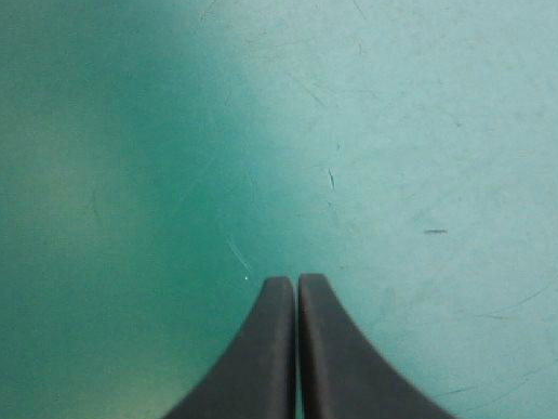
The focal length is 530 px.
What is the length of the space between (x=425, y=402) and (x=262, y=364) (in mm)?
24

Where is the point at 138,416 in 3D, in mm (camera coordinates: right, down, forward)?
(-53, 78, 211)

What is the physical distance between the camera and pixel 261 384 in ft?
0.25

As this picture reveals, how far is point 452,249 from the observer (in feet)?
0.70

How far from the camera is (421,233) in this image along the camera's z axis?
216 mm

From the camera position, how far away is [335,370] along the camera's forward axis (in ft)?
0.26

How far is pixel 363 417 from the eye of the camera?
0.07m

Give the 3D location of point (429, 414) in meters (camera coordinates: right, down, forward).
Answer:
(0.019, 0.025, 0.068)

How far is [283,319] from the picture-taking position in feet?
0.32

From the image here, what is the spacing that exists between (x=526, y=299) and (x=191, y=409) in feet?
0.56

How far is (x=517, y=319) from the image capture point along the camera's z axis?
8.06 inches

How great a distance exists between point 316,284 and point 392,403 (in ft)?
0.14

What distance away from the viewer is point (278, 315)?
0.320ft

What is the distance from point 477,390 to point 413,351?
26 millimetres

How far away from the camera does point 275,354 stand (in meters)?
0.09

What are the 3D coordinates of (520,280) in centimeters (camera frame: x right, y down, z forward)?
(9.3, 2.7, 20.8)
